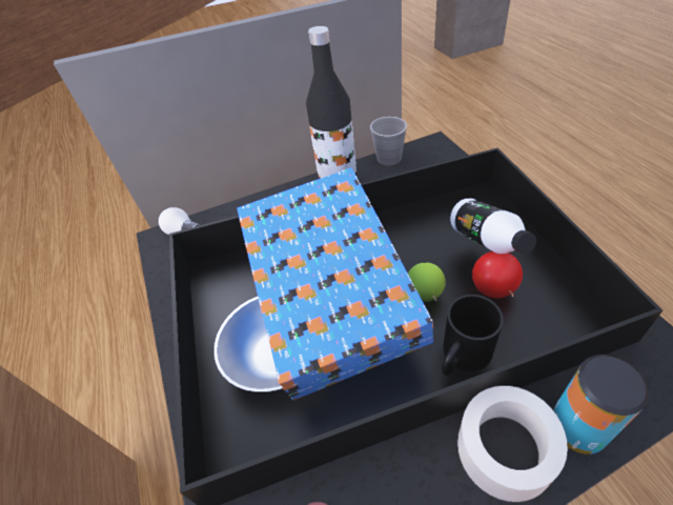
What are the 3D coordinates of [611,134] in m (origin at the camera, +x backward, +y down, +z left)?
(-2.268, -0.659, -1.534)

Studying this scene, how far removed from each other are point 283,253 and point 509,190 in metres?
0.449

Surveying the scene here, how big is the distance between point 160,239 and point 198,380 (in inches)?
12.66

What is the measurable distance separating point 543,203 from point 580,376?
0.348 metres

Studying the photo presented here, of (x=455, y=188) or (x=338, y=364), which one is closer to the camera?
(x=338, y=364)

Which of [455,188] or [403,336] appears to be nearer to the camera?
[403,336]

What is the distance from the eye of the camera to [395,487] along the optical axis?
487 mm

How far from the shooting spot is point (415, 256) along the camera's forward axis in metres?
0.719

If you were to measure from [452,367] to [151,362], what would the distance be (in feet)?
4.479

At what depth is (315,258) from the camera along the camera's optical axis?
0.585 m

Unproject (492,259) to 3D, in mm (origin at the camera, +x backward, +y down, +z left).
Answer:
(-605, 10, -227)

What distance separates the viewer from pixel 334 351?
0.496m

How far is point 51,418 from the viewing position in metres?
1.031

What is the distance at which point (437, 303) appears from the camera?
0.648 meters

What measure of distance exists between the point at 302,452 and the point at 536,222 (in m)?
0.533

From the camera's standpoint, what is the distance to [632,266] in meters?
1.647

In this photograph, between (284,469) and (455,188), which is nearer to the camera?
(284,469)

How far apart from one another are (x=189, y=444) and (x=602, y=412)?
442 millimetres

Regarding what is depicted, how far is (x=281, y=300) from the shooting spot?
21.85 inches

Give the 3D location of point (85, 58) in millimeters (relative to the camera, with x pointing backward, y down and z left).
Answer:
(-807, -346, 444)

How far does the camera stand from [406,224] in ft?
2.538
